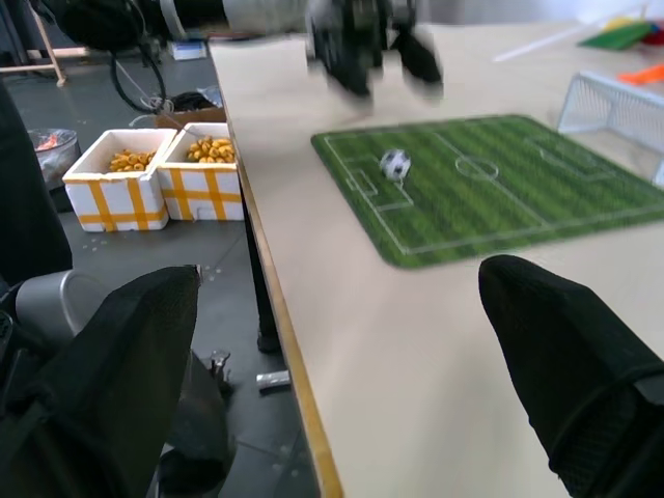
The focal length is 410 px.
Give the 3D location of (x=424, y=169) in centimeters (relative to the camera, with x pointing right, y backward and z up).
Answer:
(7.5, -31.3, 6.1)

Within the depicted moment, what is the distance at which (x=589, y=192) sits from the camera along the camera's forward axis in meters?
0.287

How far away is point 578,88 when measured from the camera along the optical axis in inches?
13.58

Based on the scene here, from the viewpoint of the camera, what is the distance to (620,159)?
1.087 feet

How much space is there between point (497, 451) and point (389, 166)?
20.6 centimetres

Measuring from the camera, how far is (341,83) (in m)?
0.274

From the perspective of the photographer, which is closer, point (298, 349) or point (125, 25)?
point (298, 349)

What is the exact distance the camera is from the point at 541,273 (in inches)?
3.30

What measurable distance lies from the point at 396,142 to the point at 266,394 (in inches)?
29.23

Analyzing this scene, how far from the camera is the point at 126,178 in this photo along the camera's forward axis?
1.240m

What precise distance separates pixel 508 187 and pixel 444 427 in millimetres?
198

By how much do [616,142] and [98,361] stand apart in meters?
0.431

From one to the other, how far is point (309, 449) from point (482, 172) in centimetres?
24.2

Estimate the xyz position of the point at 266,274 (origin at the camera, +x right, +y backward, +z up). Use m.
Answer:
(-0.033, -0.223, -0.014)

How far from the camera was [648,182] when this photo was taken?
30.1 cm

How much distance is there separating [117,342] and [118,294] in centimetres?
1.6

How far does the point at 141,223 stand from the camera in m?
1.346

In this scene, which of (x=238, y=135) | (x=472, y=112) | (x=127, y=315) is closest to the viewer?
(x=127, y=315)

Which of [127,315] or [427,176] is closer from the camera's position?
[127,315]

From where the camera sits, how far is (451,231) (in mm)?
248

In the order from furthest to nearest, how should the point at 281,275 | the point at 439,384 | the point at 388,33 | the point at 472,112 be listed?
the point at 472,112, the point at 388,33, the point at 281,275, the point at 439,384

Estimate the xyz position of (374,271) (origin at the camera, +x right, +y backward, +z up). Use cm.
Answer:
(2.6, -22.1, -1.2)

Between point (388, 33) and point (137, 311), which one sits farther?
point (388, 33)
